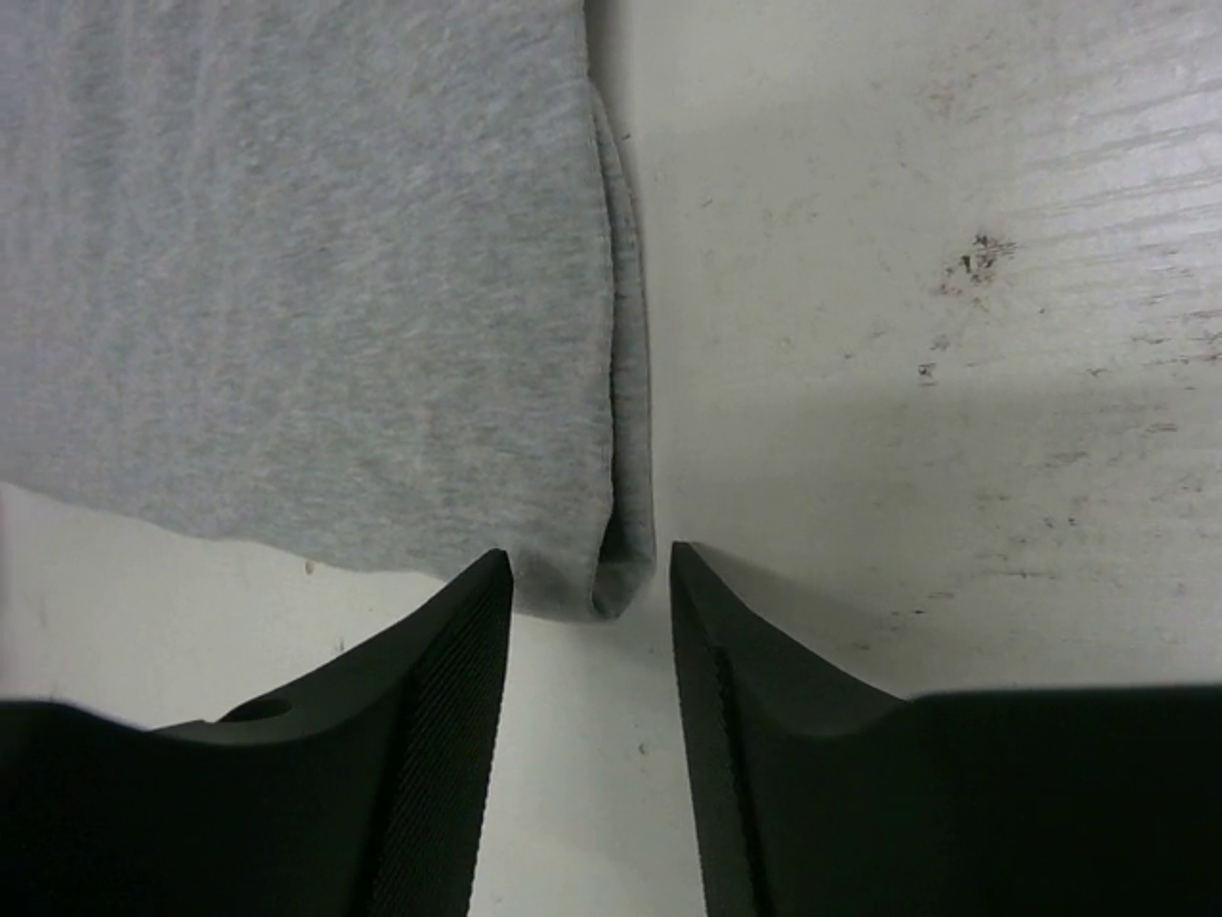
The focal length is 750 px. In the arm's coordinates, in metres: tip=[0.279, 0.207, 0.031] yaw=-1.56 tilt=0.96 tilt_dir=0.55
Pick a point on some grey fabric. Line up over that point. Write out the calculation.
Grey fabric: pixel (325, 316)
Going straight down, the gripper lands at: (605, 557)
Offset right in the picture ≈ -0.096 m
Offset up in the picture ≈ 0.056 m
Picture right, in the arm's axes = (cos(yaw), sin(yaw)) = (cos(-1.56), sin(-1.56)) = (0.011, -1.000)
Picture up, in the arm's axes = (-sin(yaw), cos(yaw)) = (1.000, 0.011)
Move = offset right × picture right + offset up × picture up = -0.096 × (0.011, -1.000) + 0.056 × (1.000, 0.011) = (0.055, 0.097) m
Target = tip + move = (0.279, 0.207) + (0.055, 0.097) = (0.334, 0.304) m
Length of the move = √(0.055² + 0.097²) = 0.112 m
Lined up to begin with (within 0.02 m)? 0.112 ≥ 0.02, so no
